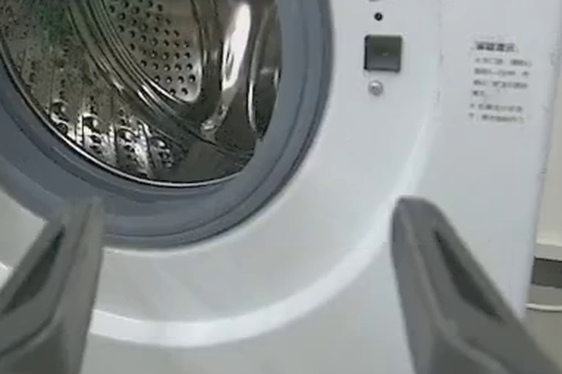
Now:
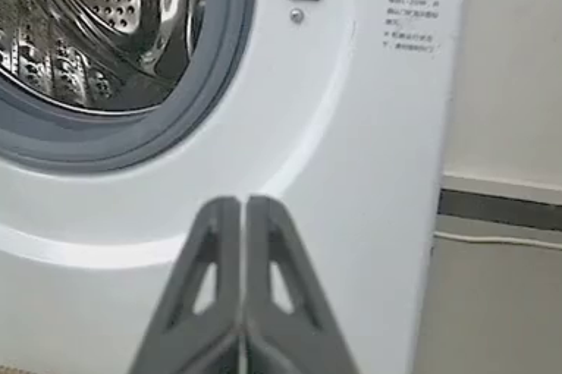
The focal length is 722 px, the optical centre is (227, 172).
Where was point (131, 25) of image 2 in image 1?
[192, 94]
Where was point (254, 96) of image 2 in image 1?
[331, 168]
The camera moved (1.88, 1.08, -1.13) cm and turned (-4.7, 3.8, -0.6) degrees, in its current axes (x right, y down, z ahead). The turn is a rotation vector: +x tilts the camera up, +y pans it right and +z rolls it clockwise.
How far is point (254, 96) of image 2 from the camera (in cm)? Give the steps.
Same point in image 1: (331, 168)
Lens distortion: small
With the camera's turn undone = (331, 168) rotated by (4.7, -3.8, 0.6) degrees = (283, 110)
Shift in x = 283 − 254 = 29 px
Pixels from centre = 283 − 227 = 56 px
Depth = (focal length × move right − pixels from centre × move ahead) / shift = (722 × 1.88 − 56 × (-1.13)) / 29 = (1357.36 − (-63.28)) / 29 = 1420.64 / 29 = 49.0 cm
